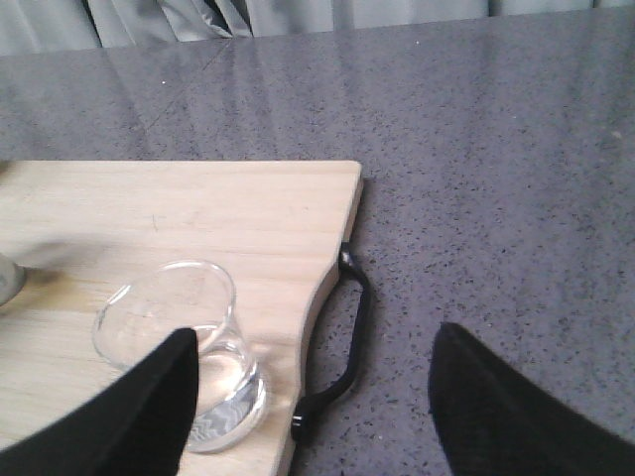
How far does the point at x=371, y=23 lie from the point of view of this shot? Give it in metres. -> It's 0.610m away.
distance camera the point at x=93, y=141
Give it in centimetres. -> The depth is 46.2cm.
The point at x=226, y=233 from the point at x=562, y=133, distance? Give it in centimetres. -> Just about 25.1cm.
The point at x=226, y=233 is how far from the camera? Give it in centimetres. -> Maybe 29.3cm.
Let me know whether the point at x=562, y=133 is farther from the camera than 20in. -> no
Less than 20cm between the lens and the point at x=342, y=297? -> no
